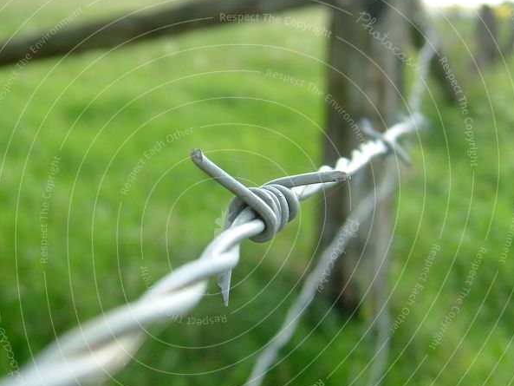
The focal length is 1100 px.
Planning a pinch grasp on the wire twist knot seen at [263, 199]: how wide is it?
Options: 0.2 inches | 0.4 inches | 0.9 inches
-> 0.9 inches
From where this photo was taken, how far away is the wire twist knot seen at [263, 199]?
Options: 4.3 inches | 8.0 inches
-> 8.0 inches
